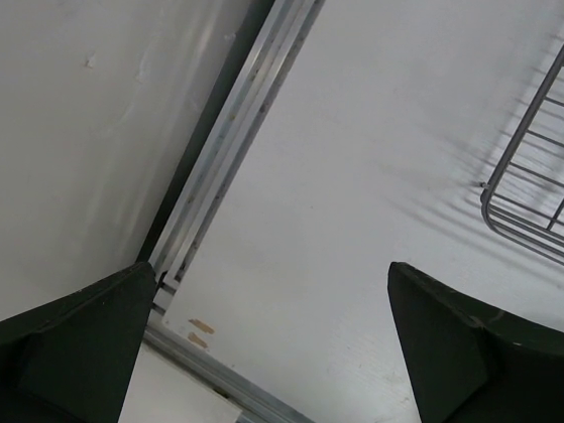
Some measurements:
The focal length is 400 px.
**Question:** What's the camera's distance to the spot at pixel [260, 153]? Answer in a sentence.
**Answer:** Relative to the camera, the spot at pixel [260, 153] sits at a depth of 414 millimetres.

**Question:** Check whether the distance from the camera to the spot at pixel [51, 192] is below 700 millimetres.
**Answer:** yes

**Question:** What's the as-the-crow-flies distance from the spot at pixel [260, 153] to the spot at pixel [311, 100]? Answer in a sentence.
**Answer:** The straight-line distance between the spot at pixel [260, 153] and the spot at pixel [311, 100] is 74 millimetres.

